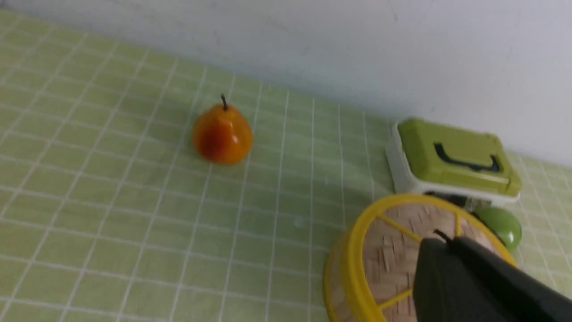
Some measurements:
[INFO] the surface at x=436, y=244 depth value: 4.3 in.
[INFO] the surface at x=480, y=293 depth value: 3.5 in.
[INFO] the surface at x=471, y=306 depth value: 3.3 in.
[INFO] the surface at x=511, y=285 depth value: 3.6 in.
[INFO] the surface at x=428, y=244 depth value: 4.3 in.
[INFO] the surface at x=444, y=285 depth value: 3.6 in.
